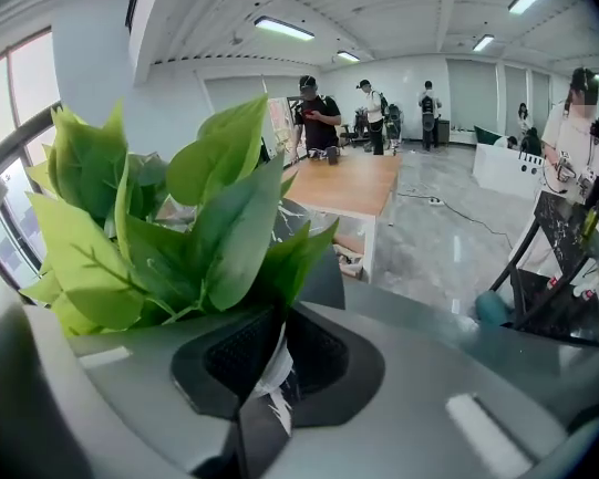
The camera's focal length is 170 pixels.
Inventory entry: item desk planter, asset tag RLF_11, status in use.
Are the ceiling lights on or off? Switched on
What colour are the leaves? The leaves are green.
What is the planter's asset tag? The planter's asset tag is RLF_11.
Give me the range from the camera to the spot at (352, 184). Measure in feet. Roughly 3.5 ft
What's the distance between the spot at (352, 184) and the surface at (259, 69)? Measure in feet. Roughly 14.1 ft
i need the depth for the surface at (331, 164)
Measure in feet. Roughly 4.7 ft
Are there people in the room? Yes, there are several people in the room.
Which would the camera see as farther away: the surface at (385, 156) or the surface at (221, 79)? The surface at (221, 79)
